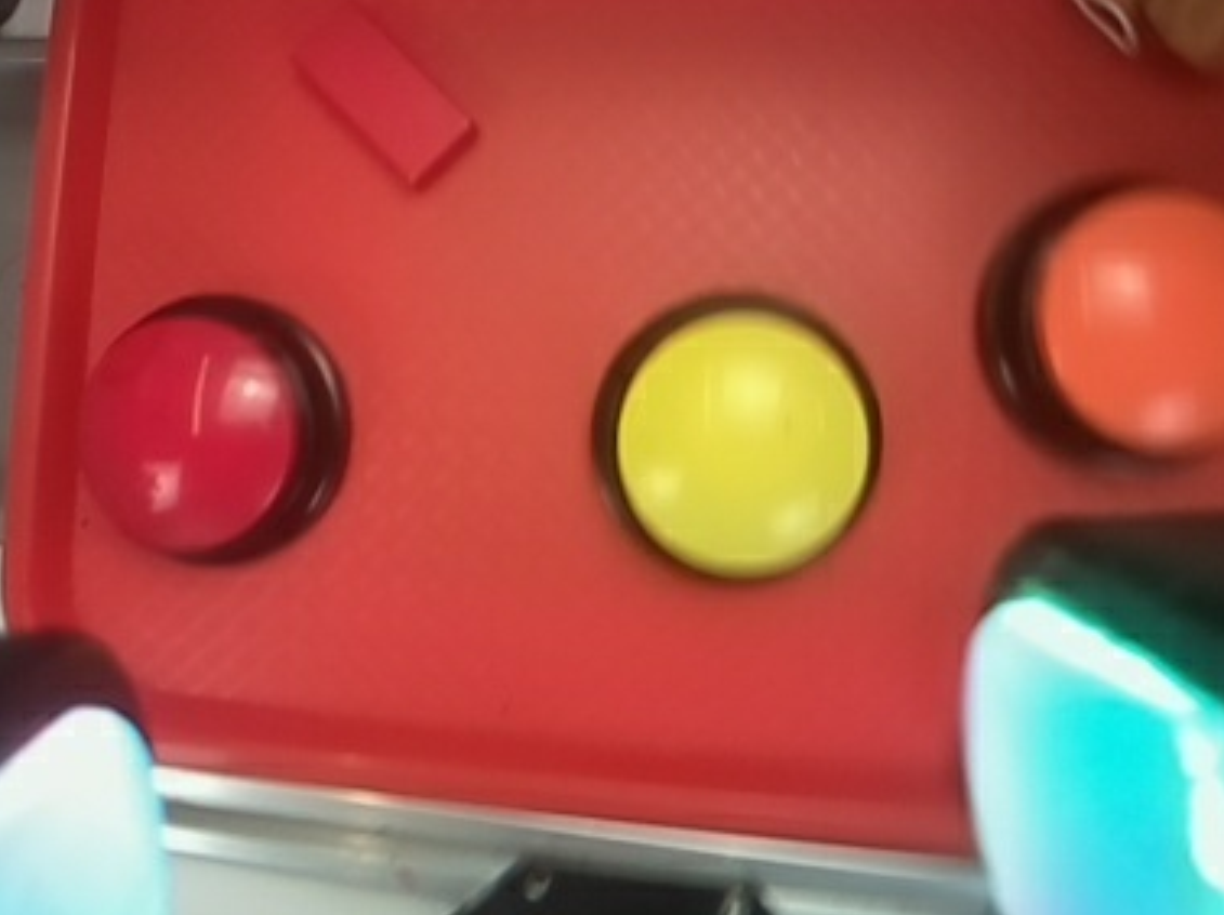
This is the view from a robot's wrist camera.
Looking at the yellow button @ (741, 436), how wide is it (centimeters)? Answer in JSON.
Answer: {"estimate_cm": 8.1}
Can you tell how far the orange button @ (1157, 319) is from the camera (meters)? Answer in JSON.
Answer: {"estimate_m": 0.292}
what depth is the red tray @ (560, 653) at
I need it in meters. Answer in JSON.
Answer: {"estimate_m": 0.332}
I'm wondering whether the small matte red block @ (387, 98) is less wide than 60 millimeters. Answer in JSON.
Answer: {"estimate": true}
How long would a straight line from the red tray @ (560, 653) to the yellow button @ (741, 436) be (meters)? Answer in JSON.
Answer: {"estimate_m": 0.093}
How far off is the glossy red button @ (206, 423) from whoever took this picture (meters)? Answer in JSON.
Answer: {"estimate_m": 0.316}
